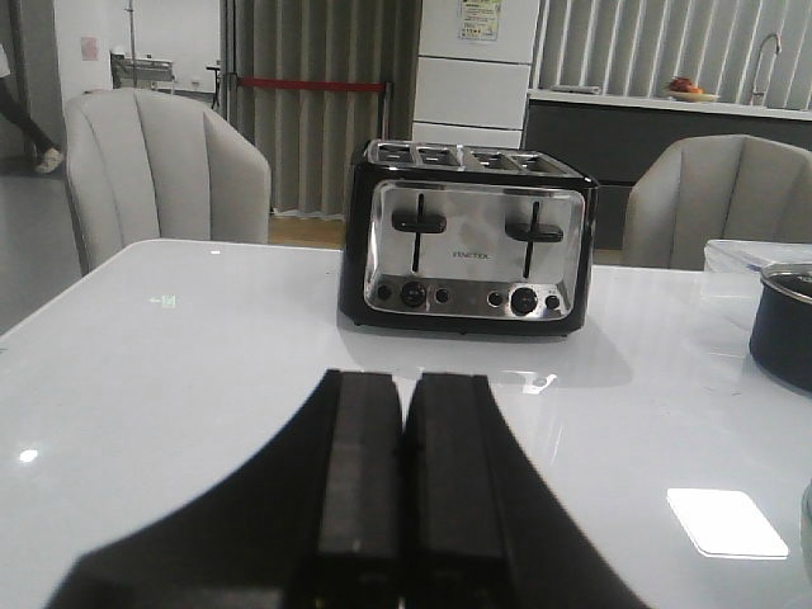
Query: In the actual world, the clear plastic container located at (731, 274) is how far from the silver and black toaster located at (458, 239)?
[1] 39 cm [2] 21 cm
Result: [1]
